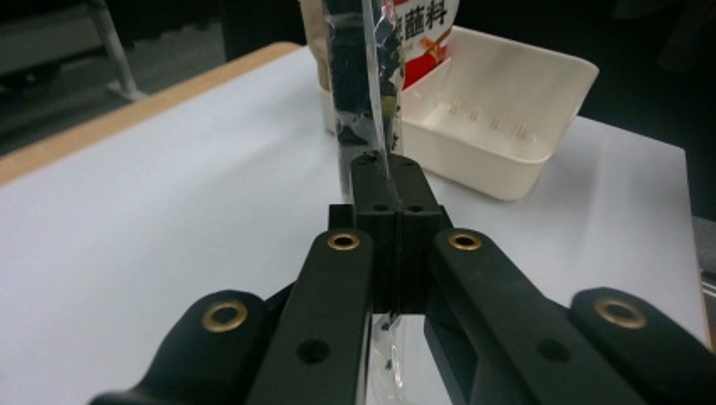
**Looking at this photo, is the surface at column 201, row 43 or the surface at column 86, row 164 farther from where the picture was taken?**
The surface at column 201, row 43

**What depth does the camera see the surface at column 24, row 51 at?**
About 1.34m

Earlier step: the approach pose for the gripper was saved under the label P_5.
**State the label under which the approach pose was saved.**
The approach pose was saved under the label P_5.

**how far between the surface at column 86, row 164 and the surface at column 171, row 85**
About 1.73m

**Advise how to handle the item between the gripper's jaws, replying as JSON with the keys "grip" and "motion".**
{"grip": "gentle but secure", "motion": "slow and smooth, without crushing or tearing the wrapper"}

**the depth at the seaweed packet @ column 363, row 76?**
About 0.12m

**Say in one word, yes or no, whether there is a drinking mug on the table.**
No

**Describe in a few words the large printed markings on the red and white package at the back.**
Black Chinese characters

